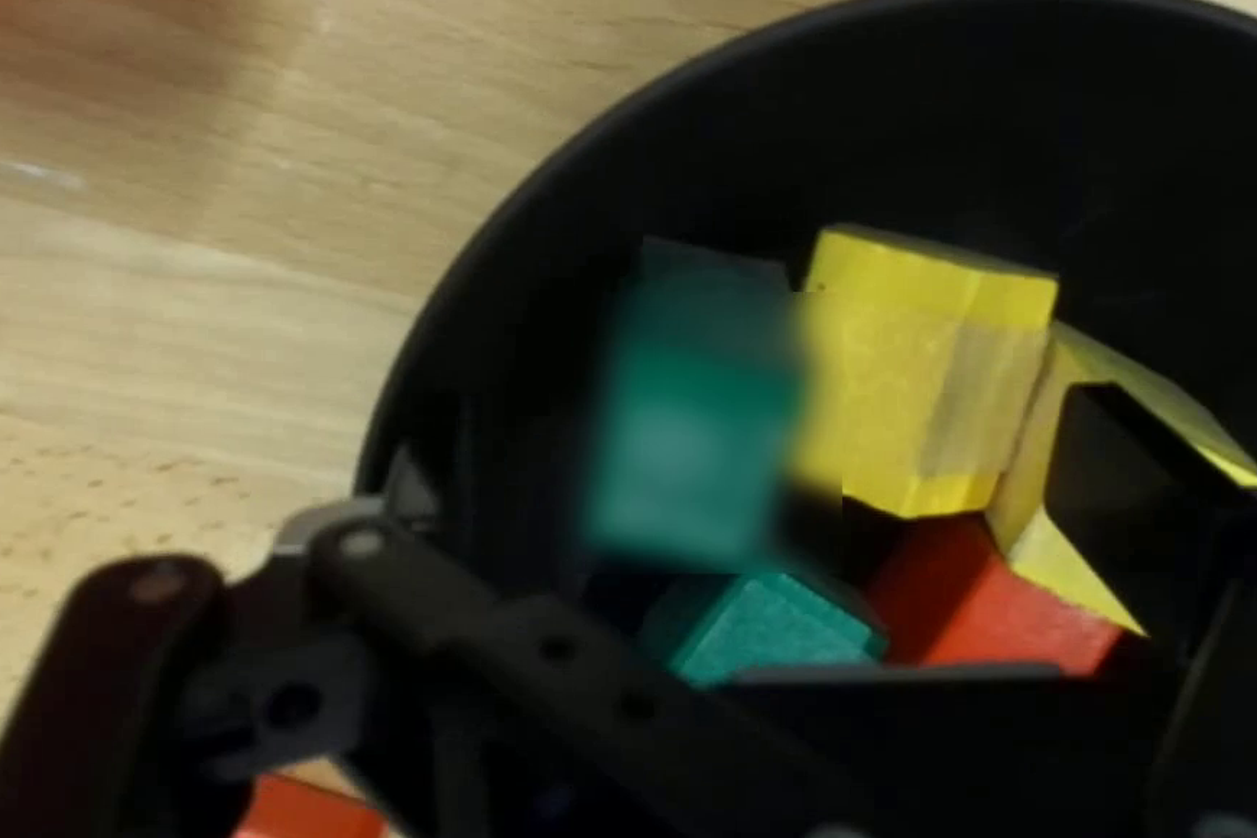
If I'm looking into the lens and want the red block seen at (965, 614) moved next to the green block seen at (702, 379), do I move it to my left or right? Right.
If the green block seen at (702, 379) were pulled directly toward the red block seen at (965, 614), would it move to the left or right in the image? Right.
